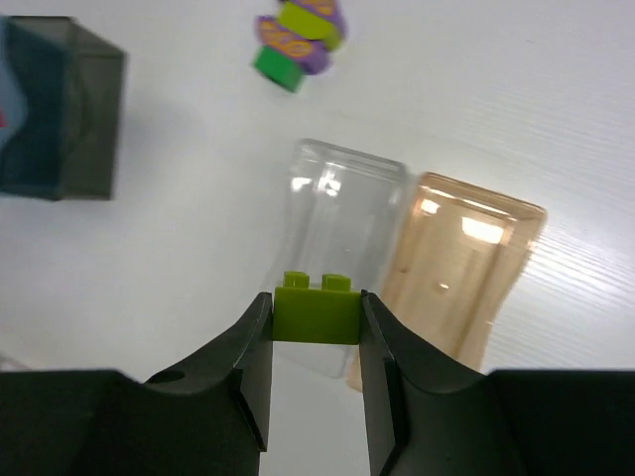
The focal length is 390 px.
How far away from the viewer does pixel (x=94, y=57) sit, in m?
0.357
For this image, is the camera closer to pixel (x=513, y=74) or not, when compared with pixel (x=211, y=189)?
Yes
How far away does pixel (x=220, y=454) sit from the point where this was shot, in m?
0.065
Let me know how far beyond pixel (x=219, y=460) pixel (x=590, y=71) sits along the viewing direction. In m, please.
0.213
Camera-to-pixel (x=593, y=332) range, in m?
0.287
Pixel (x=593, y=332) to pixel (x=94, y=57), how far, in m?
0.482
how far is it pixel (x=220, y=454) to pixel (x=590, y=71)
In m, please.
0.340
